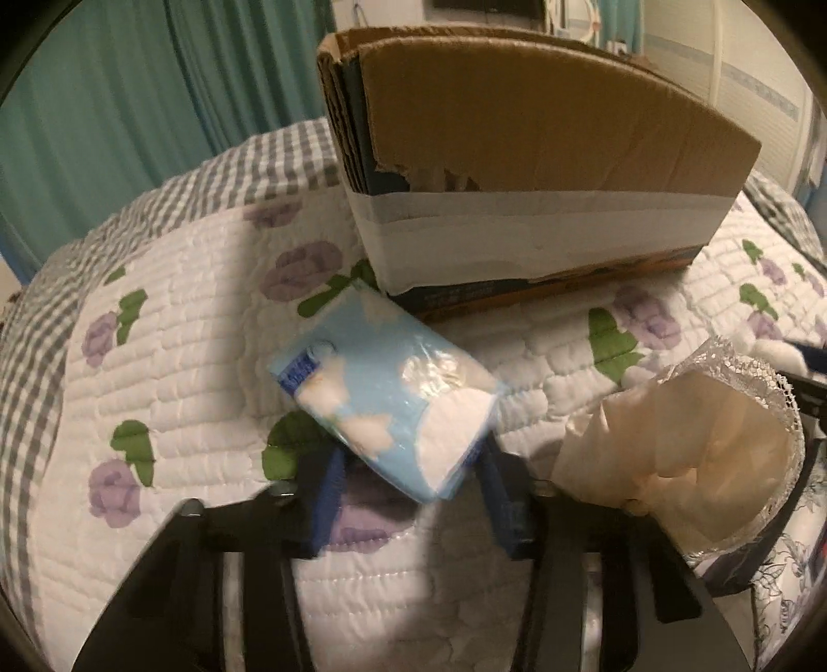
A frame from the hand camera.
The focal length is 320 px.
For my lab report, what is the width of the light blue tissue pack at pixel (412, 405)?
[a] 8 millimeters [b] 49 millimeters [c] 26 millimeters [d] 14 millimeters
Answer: b
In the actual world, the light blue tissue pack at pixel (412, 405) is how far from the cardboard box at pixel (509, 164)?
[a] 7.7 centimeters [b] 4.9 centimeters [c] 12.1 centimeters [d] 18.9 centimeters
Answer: a
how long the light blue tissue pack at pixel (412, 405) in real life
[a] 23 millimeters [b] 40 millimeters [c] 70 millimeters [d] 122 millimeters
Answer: c
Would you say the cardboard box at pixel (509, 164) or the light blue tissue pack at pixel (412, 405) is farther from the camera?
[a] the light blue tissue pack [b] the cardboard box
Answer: a
